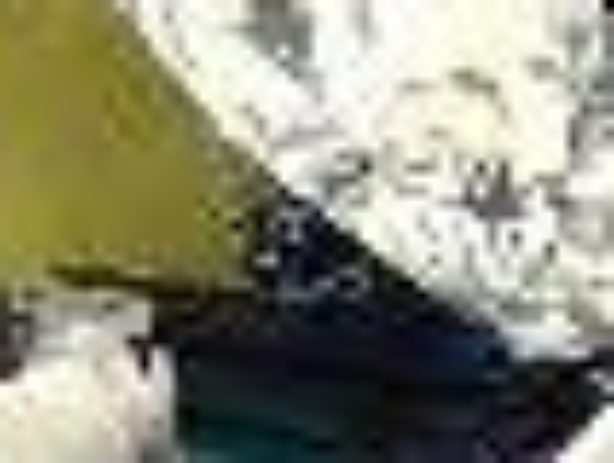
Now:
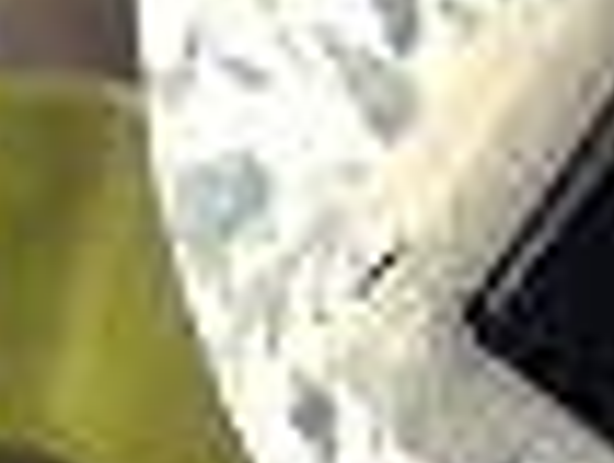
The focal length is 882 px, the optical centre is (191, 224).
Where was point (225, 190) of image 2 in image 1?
out of view
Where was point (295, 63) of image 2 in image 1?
out of view
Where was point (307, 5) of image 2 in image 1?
out of view
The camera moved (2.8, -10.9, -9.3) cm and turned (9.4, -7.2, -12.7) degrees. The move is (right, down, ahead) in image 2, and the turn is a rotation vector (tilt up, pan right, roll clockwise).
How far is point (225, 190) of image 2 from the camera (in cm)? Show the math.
Match in image 1: out of view, so can't triangulate
Estimated depth ≈ 50.8 cm
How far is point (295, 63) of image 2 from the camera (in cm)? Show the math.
Match in image 1: out of view, so can't triangulate
Estimated depth ≈ 47.5 cm
